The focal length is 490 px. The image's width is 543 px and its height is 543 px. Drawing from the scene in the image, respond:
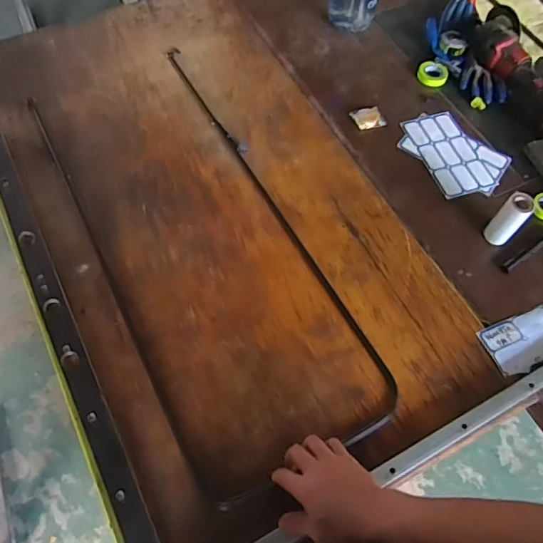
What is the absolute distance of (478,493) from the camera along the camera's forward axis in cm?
141.1

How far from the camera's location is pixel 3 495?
136.5 centimetres

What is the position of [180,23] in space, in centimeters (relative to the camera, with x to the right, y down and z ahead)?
(-21.4, -58.6, 115.3)

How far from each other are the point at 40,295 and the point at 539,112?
1.02m

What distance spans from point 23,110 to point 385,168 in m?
0.76

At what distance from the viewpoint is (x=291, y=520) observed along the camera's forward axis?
2.106ft

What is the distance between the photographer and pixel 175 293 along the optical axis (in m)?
0.83

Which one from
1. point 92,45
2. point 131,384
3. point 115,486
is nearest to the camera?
point 115,486

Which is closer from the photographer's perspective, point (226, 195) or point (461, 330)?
point (461, 330)

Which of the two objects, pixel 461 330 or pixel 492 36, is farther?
pixel 492 36

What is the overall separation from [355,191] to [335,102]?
24.2 centimetres

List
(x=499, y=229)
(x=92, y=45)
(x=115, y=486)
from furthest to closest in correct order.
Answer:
(x=92, y=45), (x=499, y=229), (x=115, y=486)

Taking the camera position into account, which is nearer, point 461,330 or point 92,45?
point 461,330

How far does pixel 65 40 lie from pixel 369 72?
0.70 m

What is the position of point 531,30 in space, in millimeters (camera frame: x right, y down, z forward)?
(645, -596, 1210)

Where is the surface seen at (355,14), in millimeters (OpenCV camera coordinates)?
(195, -597, 1136)

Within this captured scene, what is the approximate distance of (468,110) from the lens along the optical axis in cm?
106.5

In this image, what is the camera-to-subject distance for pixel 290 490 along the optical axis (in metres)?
0.63

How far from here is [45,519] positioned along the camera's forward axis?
4.433 feet

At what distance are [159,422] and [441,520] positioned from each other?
0.41 meters

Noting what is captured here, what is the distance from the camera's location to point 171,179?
94.4 centimetres

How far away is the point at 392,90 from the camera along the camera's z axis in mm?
1058

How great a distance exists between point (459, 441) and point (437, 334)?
17.1 cm
